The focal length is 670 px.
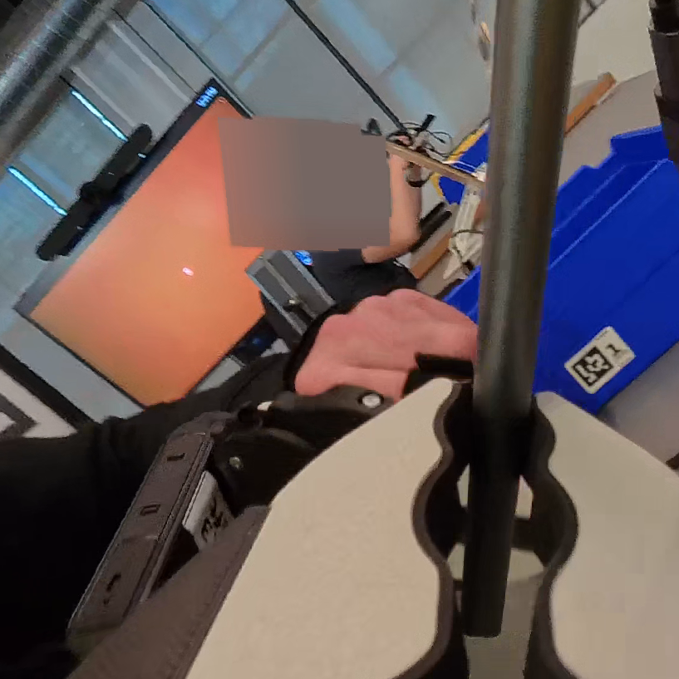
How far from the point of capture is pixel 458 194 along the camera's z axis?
217.7cm

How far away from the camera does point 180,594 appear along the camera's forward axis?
0.270 feet

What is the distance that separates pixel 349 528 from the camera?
0.291 feet

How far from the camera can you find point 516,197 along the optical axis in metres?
0.090

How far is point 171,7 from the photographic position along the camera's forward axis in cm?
524.3

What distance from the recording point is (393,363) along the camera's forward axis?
251mm
